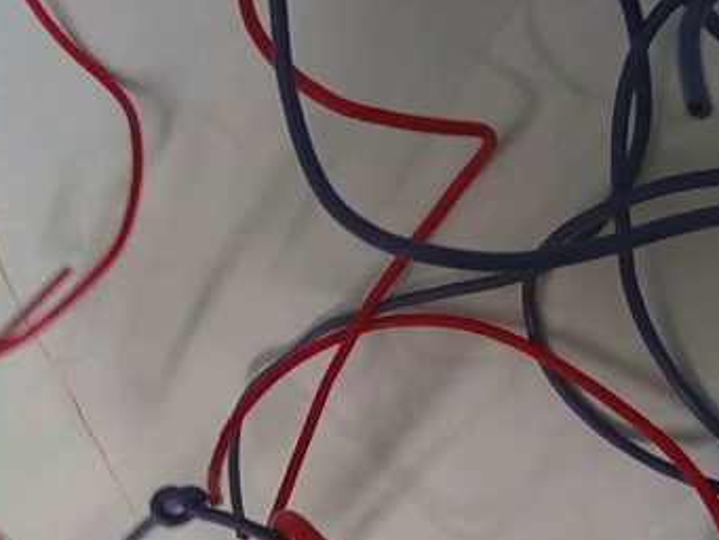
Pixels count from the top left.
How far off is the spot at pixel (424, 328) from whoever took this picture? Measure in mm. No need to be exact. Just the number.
125

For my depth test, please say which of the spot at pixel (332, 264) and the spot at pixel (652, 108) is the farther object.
spot at pixel (332, 264)

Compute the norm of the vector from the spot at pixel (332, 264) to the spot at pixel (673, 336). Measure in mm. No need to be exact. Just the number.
51

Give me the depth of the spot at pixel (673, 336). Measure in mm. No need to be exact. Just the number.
106

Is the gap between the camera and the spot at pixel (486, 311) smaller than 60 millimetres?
nope

